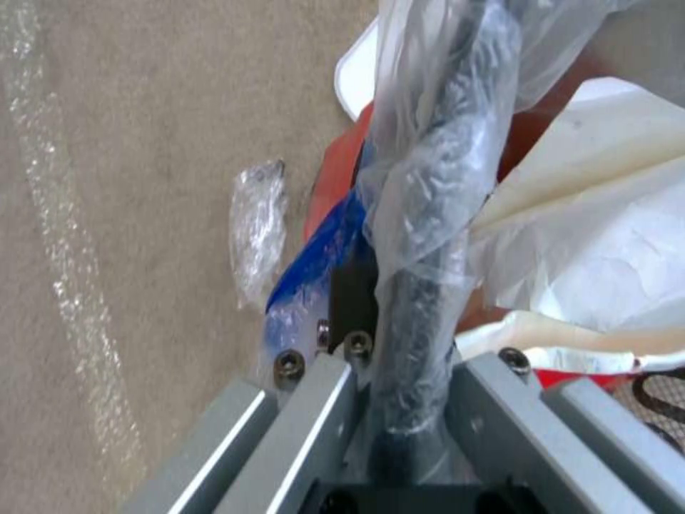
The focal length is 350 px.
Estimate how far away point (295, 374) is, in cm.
10.0
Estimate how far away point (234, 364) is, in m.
0.434
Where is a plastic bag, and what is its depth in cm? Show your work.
Location: (257, 202)
Edge pixels: (230, 233), (285, 235)
Apparent size = √((285 − 230)² + (235 − 233)²) = 55 px
Real size ≈ 6.7 cm
Distance from the camera = focal length × real size / apparent size = 350 × 6.7 / 55 = 42.6 cm
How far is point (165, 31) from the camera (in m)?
0.421
